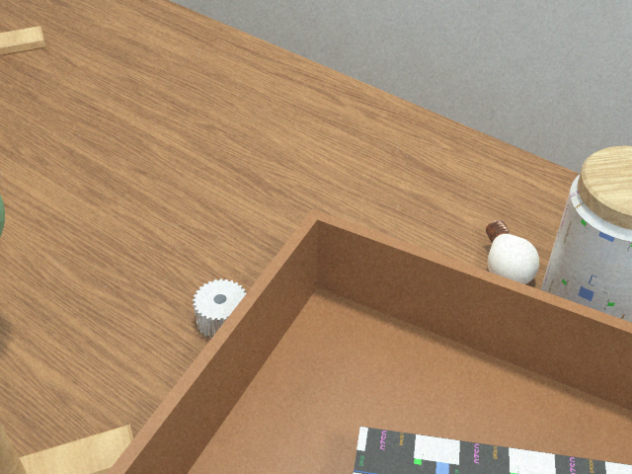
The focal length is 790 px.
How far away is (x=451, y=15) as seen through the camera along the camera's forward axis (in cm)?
101.6

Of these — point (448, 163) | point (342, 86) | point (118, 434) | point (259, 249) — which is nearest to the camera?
point (118, 434)

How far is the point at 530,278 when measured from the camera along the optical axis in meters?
0.599

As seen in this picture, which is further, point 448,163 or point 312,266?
point 448,163

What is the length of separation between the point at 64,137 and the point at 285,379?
352 mm

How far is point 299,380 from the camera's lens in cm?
55.2

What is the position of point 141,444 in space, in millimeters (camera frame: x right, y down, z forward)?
(-96, 114, 436)

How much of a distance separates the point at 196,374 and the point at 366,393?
132 mm

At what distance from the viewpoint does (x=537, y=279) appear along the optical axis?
2.040ft

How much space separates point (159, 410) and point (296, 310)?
161mm

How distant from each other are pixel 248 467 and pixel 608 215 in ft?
0.909

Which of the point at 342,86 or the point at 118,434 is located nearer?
the point at 118,434

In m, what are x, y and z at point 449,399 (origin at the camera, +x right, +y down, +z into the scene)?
(0.091, 0.111, 0.541)

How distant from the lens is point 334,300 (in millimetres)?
604

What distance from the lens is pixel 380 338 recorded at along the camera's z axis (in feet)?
1.897

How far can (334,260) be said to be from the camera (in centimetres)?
58.2

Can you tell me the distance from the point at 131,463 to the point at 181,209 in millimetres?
292

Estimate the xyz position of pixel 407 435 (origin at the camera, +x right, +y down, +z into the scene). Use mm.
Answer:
(53, 116, 463)

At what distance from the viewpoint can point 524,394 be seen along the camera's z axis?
543mm

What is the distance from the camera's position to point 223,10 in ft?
4.218

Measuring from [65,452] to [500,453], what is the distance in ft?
0.881

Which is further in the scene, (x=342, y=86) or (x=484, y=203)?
(x=342, y=86)

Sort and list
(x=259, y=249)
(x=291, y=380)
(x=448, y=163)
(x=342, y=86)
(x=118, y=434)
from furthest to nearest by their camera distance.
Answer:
(x=342, y=86), (x=448, y=163), (x=259, y=249), (x=291, y=380), (x=118, y=434)
